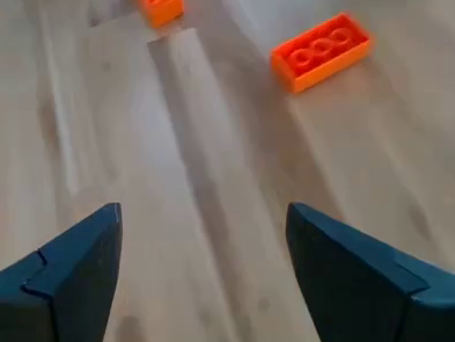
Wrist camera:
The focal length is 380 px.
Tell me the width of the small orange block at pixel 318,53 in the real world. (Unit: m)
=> about 0.037 meters
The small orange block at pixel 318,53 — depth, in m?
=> about 0.266 meters
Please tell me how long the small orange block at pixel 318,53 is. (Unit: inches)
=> about 2.6 inches
